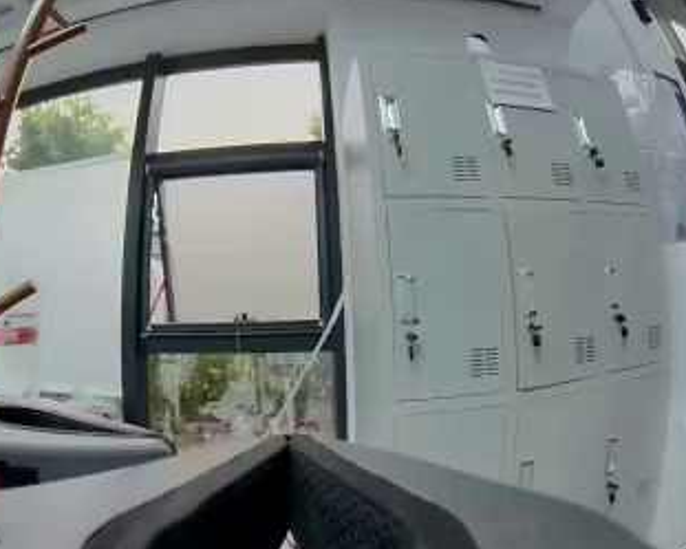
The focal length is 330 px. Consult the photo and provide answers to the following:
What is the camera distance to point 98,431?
4.80 inches

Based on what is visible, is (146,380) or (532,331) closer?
(532,331)

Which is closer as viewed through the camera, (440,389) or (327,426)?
(440,389)

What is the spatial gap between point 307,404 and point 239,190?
41.76 inches

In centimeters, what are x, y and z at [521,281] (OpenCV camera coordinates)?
(41.7, 1.6, 74.8)

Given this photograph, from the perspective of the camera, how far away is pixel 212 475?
0.068m

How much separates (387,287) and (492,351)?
0.921 ft

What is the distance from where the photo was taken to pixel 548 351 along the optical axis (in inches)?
28.85

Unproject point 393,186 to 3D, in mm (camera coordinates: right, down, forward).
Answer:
(118, -200, 748)

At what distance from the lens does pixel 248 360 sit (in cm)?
144.1

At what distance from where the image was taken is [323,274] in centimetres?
142.6

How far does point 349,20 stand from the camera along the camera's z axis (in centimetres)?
134.8

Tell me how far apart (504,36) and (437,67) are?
3.458ft

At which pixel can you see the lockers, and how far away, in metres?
(497, 274), 0.744 metres

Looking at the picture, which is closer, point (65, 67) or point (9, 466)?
point (9, 466)

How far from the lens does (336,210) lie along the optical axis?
56.94 inches

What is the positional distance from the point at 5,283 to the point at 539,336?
7.665 feet

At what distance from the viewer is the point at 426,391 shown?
0.693 metres
